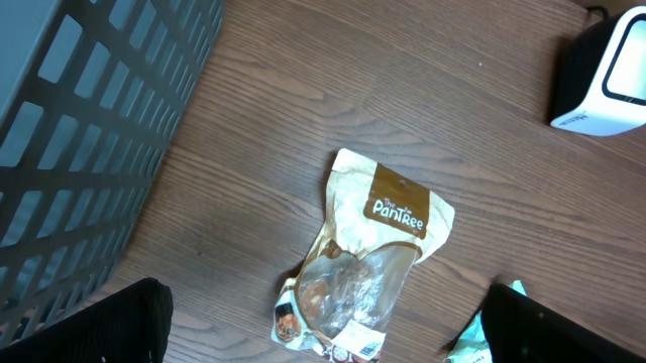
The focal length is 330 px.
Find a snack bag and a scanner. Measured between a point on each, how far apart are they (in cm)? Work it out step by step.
Snack bag: at (368, 267), depth ≈ 33.5 cm
Scanner: at (605, 75), depth ≈ 34.7 cm
Gap across the image ≈ 32.6 cm
Depth gap = 34.7 − 33.5 = 1.2 cm
Total distance = √(gap across the image² + depth gap²) = √(32.6² + 1.2²) = 32.6 cm
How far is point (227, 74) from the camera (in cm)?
36.6
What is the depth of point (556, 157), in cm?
41.4
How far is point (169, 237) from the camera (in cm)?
35.2
